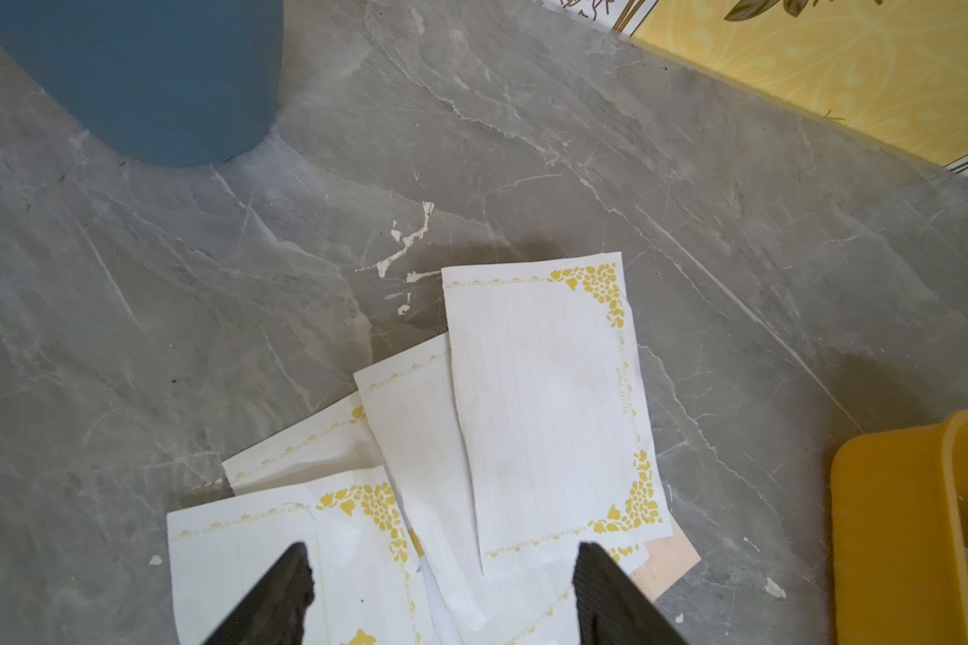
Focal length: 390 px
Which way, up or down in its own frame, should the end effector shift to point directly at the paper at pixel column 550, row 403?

down

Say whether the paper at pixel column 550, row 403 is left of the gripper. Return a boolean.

false

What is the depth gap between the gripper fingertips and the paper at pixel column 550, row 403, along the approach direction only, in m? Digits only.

0.112

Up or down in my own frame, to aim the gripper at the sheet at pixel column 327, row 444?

down

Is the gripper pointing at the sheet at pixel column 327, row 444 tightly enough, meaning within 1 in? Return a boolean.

false

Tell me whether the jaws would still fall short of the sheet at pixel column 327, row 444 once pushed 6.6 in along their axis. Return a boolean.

false

